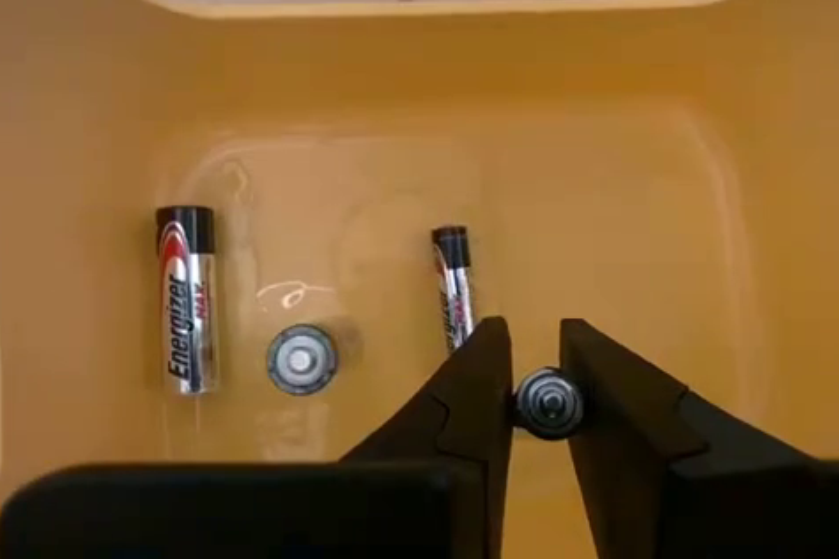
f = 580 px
Longest side of the battery at x=186, y=234 — how long, in inches? Digits only.
=> 1.9
Which is the closer of the two, the battery at x=186, y=234 or the yellow tray?
=> battery
